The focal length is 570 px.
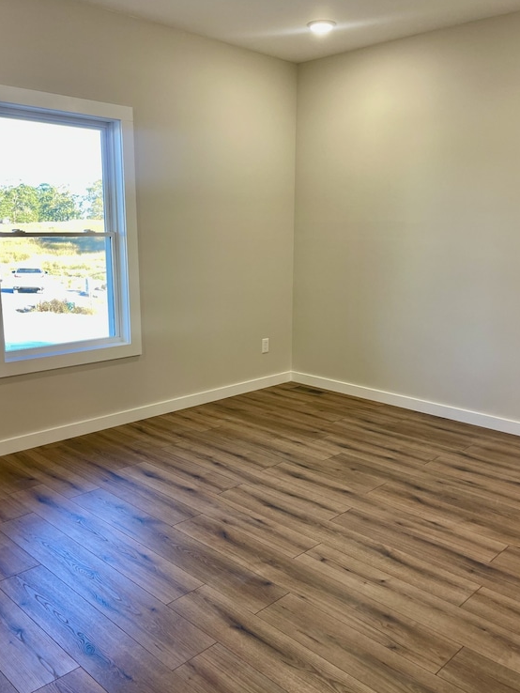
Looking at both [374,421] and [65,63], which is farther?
[374,421]

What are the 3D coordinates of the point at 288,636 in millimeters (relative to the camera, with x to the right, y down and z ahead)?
(98, 990, 1961)

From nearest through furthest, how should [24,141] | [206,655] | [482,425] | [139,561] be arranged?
[206,655] < [139,561] < [24,141] < [482,425]

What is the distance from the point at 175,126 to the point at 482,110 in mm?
2084

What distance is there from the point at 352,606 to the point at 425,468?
4.61 ft

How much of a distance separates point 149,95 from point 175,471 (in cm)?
249

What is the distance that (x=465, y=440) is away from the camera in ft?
12.4

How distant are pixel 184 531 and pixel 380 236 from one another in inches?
110

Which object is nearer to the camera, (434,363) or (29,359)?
(29,359)

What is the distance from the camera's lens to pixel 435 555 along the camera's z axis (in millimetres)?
2458

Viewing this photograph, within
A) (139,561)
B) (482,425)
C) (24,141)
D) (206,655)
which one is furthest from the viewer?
(482,425)

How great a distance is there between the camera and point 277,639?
1.95 metres

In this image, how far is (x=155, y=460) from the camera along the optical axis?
3.46 m

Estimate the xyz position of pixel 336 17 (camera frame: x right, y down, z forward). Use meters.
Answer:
(0.48, -2.08, 3.60)

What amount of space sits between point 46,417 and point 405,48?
11.6 feet

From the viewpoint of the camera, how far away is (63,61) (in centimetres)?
341

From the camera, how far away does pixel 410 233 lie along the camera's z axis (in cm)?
425

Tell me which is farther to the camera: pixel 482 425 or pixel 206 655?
pixel 482 425

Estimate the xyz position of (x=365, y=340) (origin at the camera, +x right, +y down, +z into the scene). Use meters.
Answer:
(0.86, -0.05, 4.65)

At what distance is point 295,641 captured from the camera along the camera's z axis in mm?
1934

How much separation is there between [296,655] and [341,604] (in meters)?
0.33

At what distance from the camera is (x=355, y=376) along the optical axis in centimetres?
478

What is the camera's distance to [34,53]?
3.29 meters
